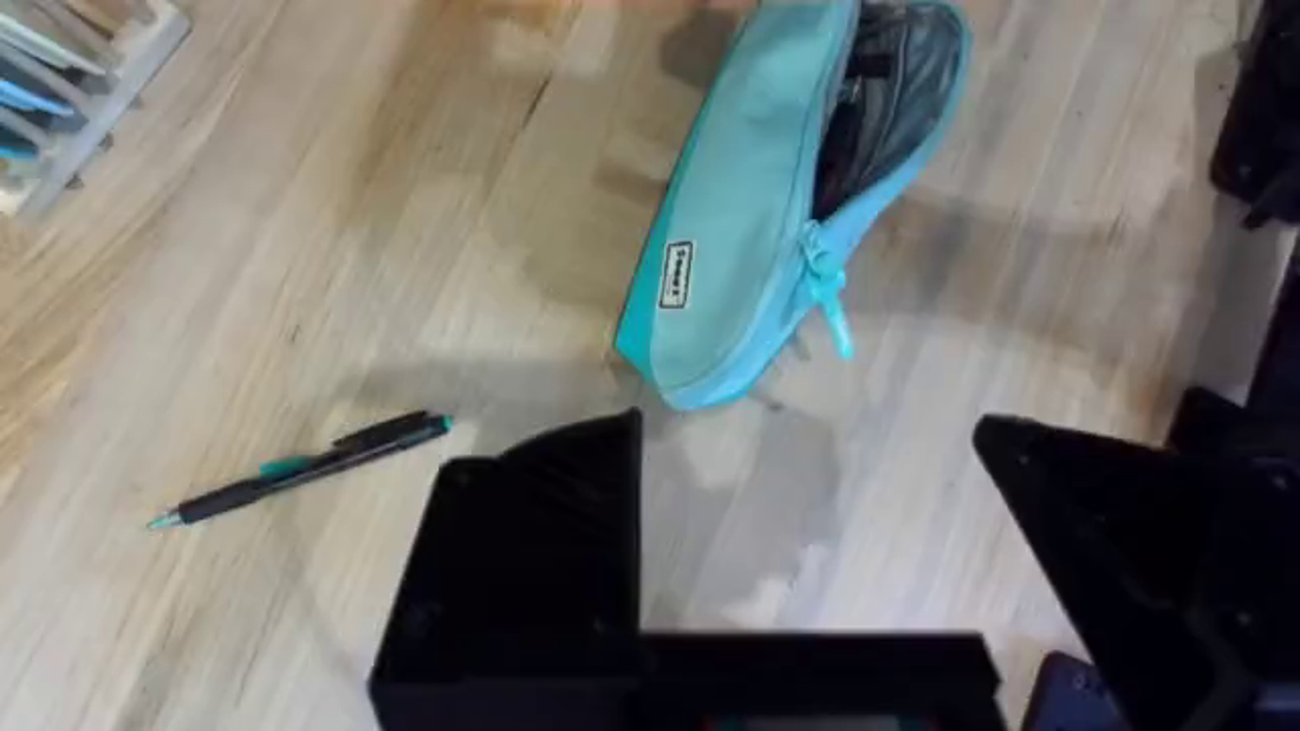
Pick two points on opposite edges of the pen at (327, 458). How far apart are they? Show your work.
Actual span ≈ 14.7 cm
Endpoints: (151, 520), (448, 416)
Span in the image = √((448 - 151)² + (520 - 416)²) = 315 px
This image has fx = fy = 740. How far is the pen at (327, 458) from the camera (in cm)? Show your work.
Depth = focal length · actual span / span in the image = 740 · 14.7 / 315 = 34.5 cm
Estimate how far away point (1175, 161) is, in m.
0.451
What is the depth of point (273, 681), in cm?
35.3
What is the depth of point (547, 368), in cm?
38.5
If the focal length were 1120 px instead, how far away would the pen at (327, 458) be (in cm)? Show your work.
Depth = focal length · actual span / span in the image = 1120 · 14.7 / 315 = 52.3 cm
